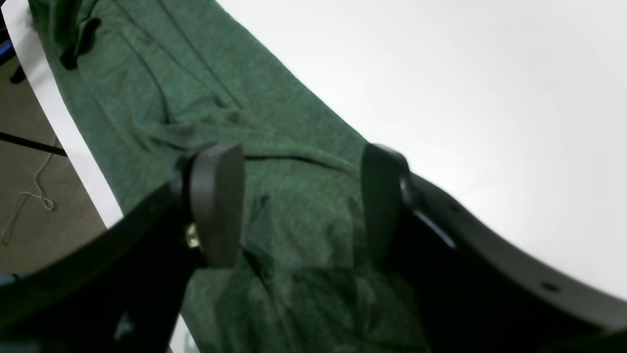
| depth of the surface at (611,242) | 0.16 m |
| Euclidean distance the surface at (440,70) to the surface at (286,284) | 0.18 m |
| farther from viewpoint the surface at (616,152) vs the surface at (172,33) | the surface at (172,33) |
